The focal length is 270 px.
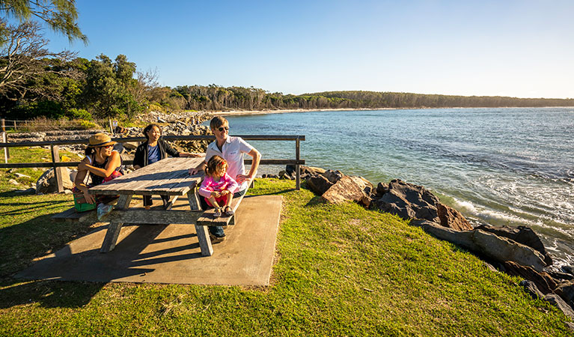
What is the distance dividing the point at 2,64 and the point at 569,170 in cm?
3307

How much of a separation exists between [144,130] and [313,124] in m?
46.0

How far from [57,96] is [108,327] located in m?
29.0

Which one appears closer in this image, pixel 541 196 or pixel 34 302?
pixel 34 302

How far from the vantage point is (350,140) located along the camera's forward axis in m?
25.2

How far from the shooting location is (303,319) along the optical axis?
8.30 feet

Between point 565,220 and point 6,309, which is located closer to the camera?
point 6,309

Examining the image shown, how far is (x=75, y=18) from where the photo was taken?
5.41 m

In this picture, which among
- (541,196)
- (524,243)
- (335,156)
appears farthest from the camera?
(335,156)

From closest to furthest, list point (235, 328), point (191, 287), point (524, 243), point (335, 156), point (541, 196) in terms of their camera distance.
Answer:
point (235, 328)
point (191, 287)
point (524, 243)
point (541, 196)
point (335, 156)

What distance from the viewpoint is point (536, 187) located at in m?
9.75

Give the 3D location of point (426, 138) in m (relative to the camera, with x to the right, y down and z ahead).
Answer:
(13.13, -2.79, 25.56)

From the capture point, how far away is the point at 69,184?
21.3 feet

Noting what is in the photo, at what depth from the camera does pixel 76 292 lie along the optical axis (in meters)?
2.81

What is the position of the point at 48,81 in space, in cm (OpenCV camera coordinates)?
(-2053, -750, 2330)

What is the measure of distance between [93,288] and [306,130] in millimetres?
35466

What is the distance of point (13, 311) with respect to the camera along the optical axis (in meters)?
2.55

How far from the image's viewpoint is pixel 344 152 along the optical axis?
1817 cm

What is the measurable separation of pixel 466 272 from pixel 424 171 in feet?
32.2

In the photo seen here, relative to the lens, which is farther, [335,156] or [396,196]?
[335,156]

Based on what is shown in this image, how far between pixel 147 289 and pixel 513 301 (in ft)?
12.9

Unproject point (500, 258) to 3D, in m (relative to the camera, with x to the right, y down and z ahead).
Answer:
(3.06, 1.30, 3.89)

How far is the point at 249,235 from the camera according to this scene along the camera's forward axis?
3969mm
